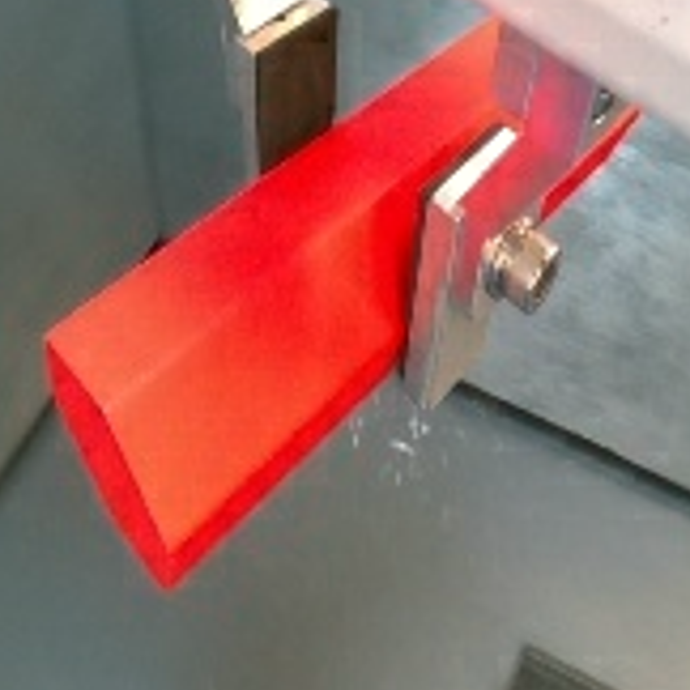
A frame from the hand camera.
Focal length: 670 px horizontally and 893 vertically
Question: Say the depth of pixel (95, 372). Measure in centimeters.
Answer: That's 10.5 cm.

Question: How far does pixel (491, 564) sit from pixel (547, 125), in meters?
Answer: Around 0.246 m, point to point.

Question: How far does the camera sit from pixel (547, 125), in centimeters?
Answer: I'd estimate 11.1 cm.

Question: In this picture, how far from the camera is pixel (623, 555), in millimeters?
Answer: Close to 340 mm.

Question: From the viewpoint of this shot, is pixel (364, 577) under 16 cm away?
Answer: no

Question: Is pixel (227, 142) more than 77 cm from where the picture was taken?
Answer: no

